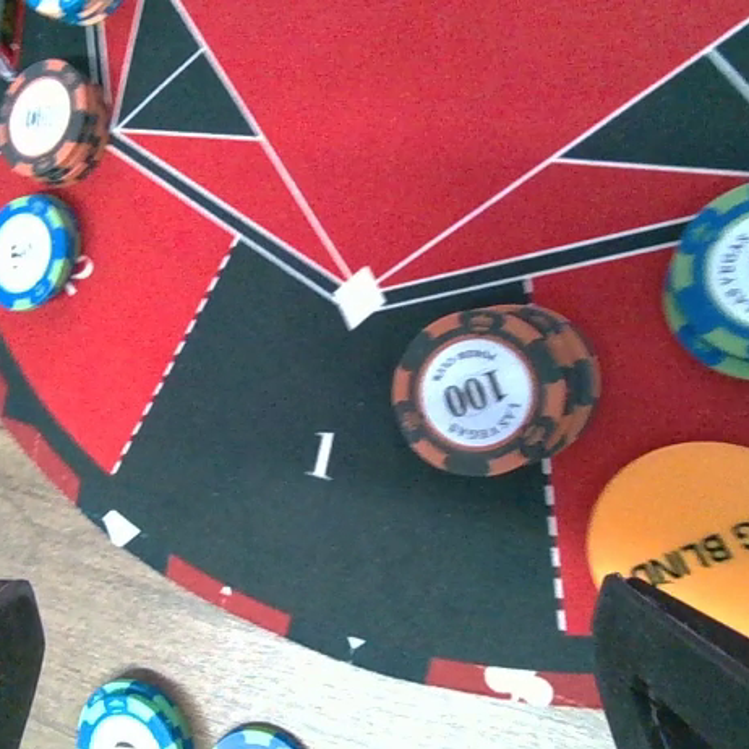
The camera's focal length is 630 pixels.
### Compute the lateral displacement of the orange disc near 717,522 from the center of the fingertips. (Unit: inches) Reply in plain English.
To line the gripper up with the orange disc near 717,522, it needs to move 3.5 in right.

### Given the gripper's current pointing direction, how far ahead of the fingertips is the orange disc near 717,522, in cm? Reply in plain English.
Along the gripper's pointing direction, the orange disc near 717,522 lies ahead of the fingertips by 4.2 cm.

